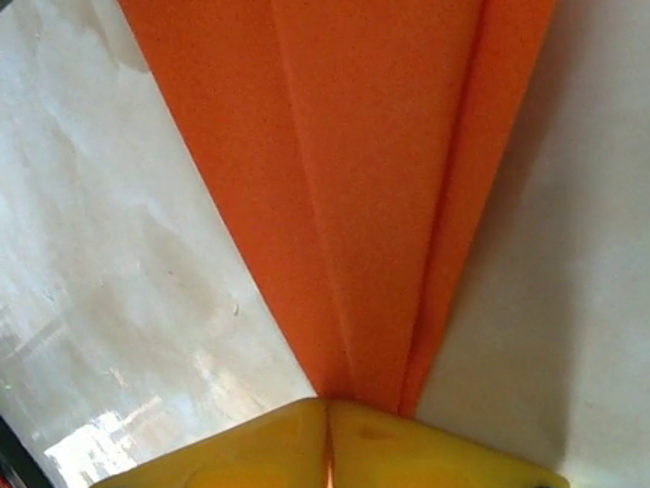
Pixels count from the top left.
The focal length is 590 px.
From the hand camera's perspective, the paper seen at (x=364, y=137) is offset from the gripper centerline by 5.0 cm up.
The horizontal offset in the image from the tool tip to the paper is 0.3 cm to the right.
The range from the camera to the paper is 6.7 cm.
